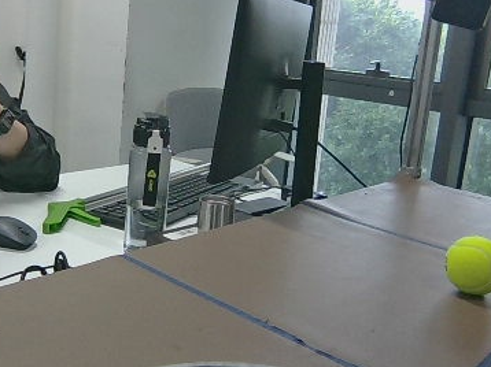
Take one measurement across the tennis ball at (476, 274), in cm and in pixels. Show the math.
Actual span ≈ 6.7 cm
Edges: (476, 236), (476, 295)
Span in pixels = 295 - 236 = 59 px
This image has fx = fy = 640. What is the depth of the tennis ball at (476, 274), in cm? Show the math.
Distance from the camera = focal length × actual span / span in pixels = 640 × 6.7 / 59 = 72.7 cm
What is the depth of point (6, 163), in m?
1.324
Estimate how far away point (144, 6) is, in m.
2.454
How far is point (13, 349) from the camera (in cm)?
54.9
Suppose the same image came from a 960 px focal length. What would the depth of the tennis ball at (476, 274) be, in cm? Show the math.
Distance from the camera = focal length × actual span / span in pixels = 960 × 6.7 / 59 = 109.0 cm
